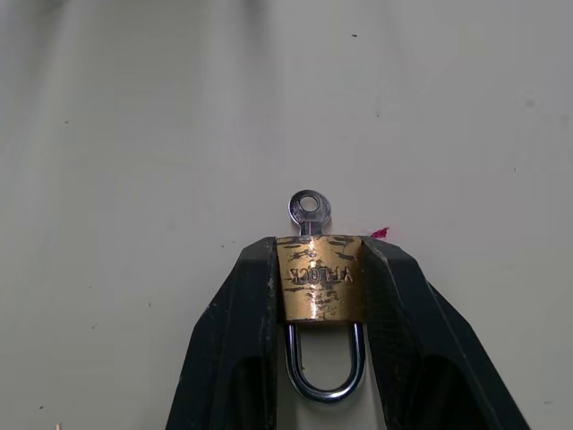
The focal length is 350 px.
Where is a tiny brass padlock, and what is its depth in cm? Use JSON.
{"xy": [320, 273], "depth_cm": 9.0}
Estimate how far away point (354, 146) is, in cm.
12.3
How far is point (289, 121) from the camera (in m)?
0.126
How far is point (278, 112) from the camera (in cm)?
12.8
